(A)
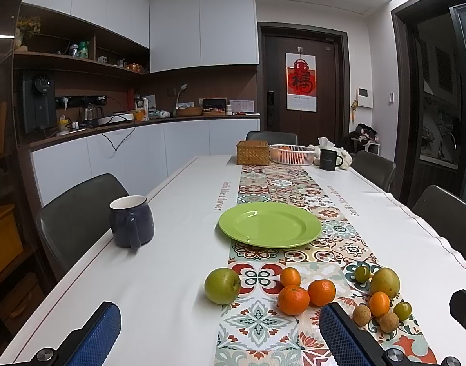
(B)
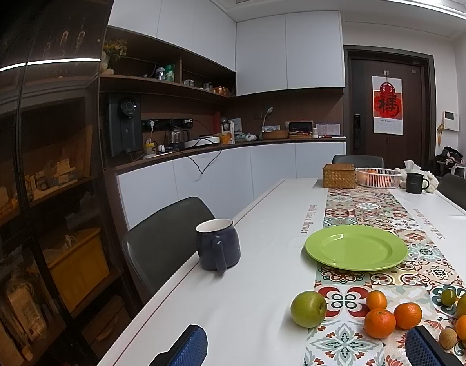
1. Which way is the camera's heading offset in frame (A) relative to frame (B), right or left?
Right
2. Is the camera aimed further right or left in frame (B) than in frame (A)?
Left
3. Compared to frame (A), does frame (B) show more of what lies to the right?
No
